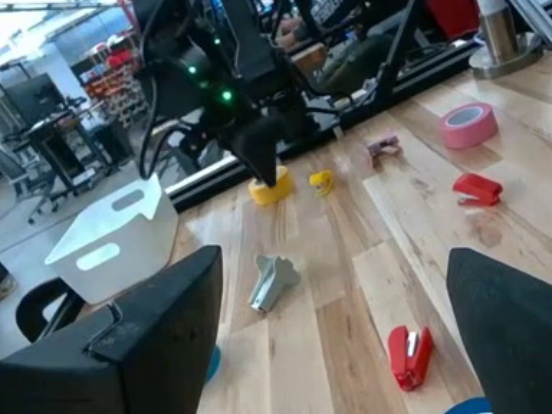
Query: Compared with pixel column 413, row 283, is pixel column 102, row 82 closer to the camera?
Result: Nope
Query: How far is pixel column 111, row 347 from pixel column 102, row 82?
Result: About 5125 millimetres apart.
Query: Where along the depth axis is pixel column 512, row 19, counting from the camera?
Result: 612 millimetres, roughly.
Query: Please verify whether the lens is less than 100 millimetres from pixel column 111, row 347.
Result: Yep
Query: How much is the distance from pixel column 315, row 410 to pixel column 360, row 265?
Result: I get 145 millimetres.
